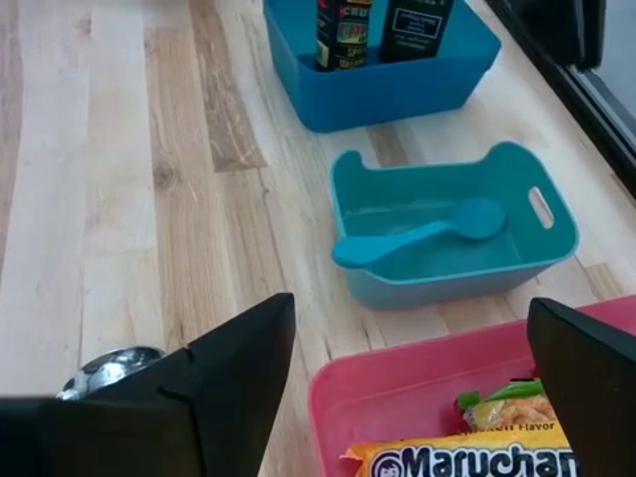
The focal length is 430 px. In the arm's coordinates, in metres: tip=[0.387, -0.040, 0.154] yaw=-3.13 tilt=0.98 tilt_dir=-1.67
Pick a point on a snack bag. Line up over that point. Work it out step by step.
Snack bag: at (522, 451)
Spot straight below the gripper: (344, 438)
Gap right in the picture ~ 0.071 m
Gap up in the picture ~ -0.015 m
Picture right, in the arm's axes = (cos(yaw), sin(yaw)) = (cos(-3.13), sin(-3.13)) = (-1.000, -0.012)
Picture up, in the arm's axes = (-sin(yaw), cos(yaw)) = (0.012, -1.000)
Move = gap right * picture right + gap up * picture up = 0.071 * (-1.000, -0.012) + (-0.015) * (0.012, -1.000) = (-0.071, 0.014) m
New position = tip + move = (0.387, -0.040) + (-0.071, 0.014) = (0.316, -0.026) m
Length of the move = sqrt((-0.071)**2 + 0.014**2) = 0.072 m
Lined up already (within 0.02 m)? 0.072 >= 0.02, so no
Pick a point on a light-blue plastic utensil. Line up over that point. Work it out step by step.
Light-blue plastic utensil: at (475, 220)
Spot straight below the gripper: (344, 438)
Gap right in the picture ~ 0.092 m
Gap up in the picture ~ 0.157 m
Picture right, in the arm's axes = (cos(yaw), sin(yaw)) = (cos(-3.13), sin(-3.13)) = (-1.000, -0.012)
Picture up, in the arm's axes = (-sin(yaw), cos(yaw)) = (0.012, -1.000)
Move = gap right * picture right + gap up * picture up = 0.092 * (-1.000, -0.012) + 0.157 * (0.012, -1.000) = (-0.090, -0.158) m
New position = tip + move = (0.387, -0.040) + (-0.090, -0.158) = (0.297, -0.198) m
Length of the move = sqrt((-0.090)**2 + (-0.158)**2) = 0.182 m
Lined up already (within 0.02 m)? 0.182 >= 0.02, so no
